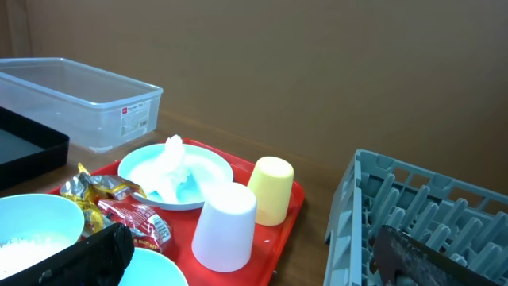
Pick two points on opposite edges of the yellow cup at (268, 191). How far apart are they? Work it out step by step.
True span ≈ 9.7 cm
Opposite edges: (263, 224), (274, 157)
Span in pixels = √((274 - 263)² + (224 - 157)²) = 68 px
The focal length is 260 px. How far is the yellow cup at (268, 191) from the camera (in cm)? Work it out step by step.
Distance from the camera = focal length × true span / span in pixels = 260 × 9.7 / 68 = 37.1 cm
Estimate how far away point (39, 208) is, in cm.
27.7
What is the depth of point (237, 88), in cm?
63.7
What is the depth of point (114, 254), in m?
0.084
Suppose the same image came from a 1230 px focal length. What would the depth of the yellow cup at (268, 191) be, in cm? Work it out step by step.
Distance from the camera = focal length × true span / span in pixels = 1230 × 9.7 / 68 = 175.5 cm
